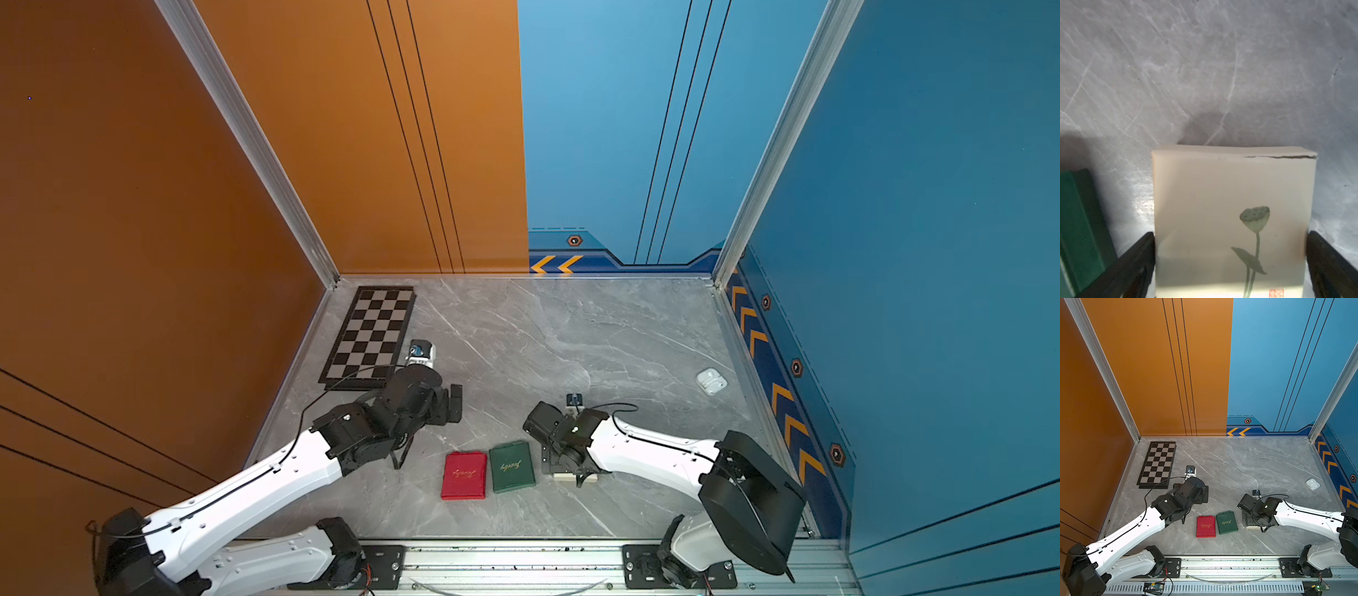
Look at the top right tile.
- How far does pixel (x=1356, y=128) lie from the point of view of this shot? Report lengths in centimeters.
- 11.0 centimeters
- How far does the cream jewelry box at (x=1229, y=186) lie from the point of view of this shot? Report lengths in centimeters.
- 8.1 centimeters
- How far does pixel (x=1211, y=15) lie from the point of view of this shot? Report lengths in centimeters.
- 11.0 centimeters
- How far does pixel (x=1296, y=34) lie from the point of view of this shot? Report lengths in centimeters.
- 10.5 centimeters
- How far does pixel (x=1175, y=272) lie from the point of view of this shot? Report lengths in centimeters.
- 9.0 centimeters
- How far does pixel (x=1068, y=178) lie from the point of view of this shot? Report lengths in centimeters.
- 11.3 centimeters
